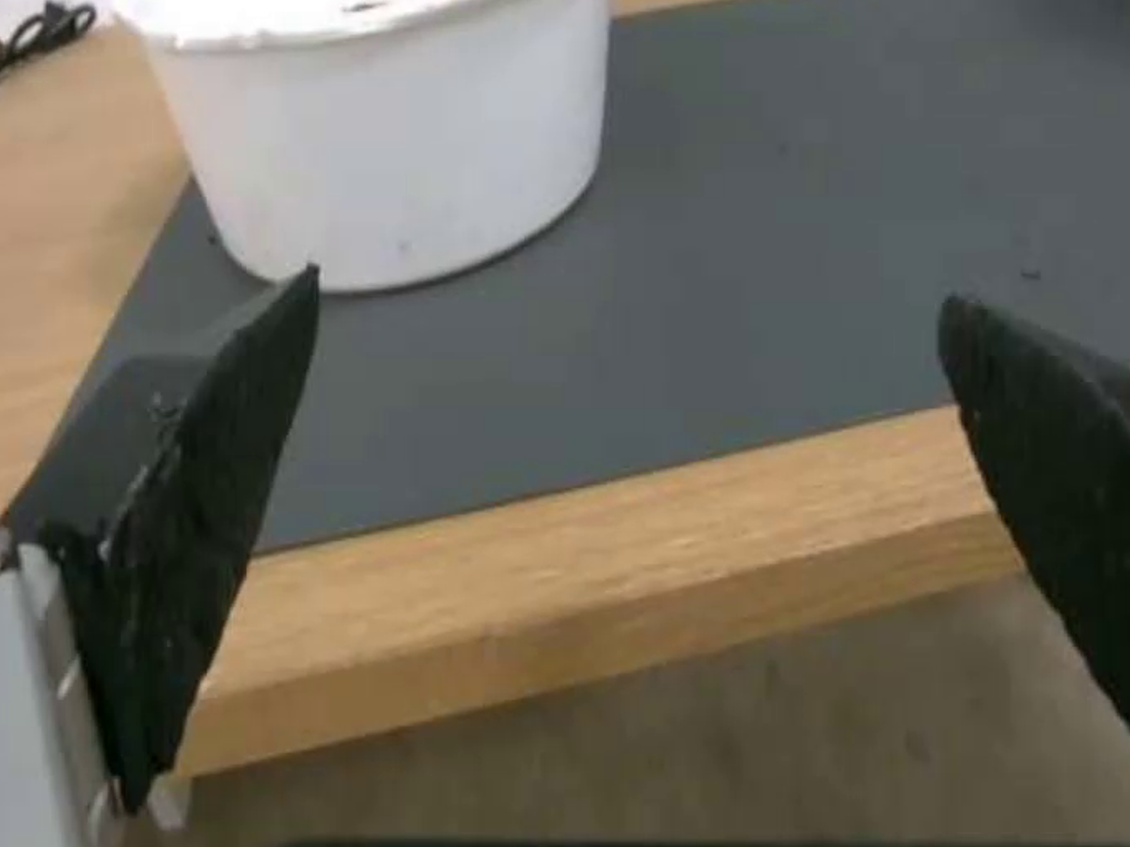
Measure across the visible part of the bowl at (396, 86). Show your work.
Physical span: about 17.7 cm
Opposite edges: (177, 129), (607, 45)
Span in the image = sqrt((607 - 177)^2 + (129 - 45)^2) = 438 px
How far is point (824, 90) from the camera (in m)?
0.444
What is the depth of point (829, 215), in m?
0.343
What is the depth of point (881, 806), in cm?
100.8
